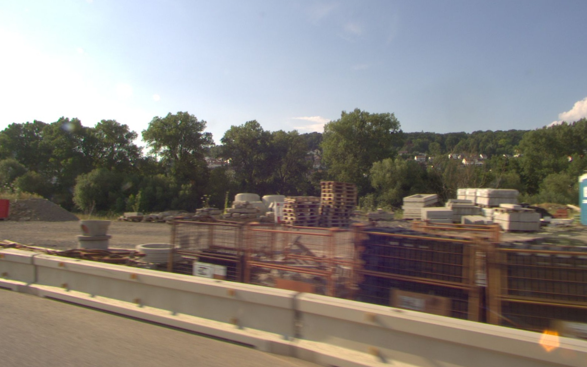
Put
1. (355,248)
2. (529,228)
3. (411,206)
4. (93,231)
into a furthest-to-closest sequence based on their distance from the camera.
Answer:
(411,206) → (529,228) → (355,248) → (93,231)

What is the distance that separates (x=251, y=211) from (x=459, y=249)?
7.96 m

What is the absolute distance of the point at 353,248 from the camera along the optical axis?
31.4ft

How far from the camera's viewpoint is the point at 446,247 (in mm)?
10246

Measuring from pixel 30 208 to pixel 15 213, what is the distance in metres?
1.41

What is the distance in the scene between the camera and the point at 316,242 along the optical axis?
1032 centimetres

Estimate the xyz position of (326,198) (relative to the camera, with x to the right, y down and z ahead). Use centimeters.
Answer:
(134, 57, 1487)

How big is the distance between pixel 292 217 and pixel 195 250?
5.47 meters

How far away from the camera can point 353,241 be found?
10.7m

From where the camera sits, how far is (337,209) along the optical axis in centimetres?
1451

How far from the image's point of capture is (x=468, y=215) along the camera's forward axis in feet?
53.1

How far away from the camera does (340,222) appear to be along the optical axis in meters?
14.6

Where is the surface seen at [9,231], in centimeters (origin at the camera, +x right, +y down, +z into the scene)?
(-966, 156, 1248)

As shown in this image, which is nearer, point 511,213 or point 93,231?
point 93,231

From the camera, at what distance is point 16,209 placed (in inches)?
740

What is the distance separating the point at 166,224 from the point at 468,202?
42.5 ft

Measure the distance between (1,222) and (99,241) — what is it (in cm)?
1133

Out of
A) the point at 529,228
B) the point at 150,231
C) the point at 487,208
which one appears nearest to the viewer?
the point at 150,231

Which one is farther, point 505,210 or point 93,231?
point 505,210

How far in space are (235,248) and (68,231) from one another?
6635mm

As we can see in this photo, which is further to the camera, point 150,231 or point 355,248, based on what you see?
point 150,231

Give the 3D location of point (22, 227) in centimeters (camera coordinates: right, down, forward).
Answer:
(-986, 153, 1338)

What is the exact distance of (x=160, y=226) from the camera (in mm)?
13512
